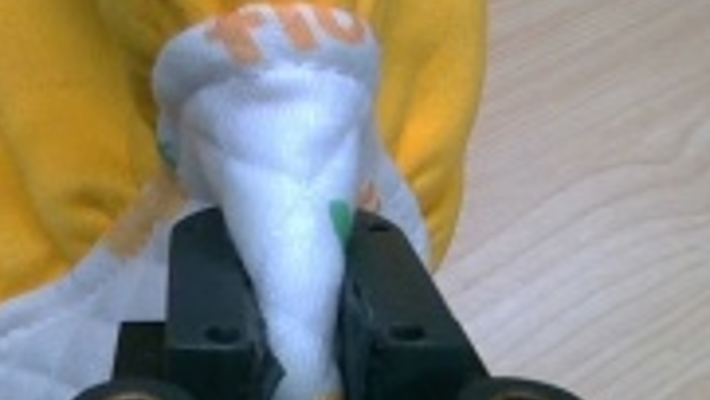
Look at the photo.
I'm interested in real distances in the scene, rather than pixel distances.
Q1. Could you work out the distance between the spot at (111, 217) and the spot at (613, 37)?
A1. ~31.8 centimeters

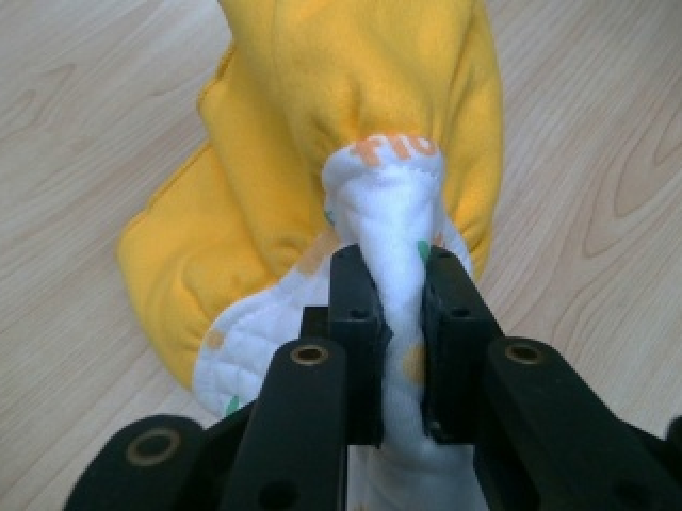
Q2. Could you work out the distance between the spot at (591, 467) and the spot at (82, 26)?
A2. ~31.6 centimeters

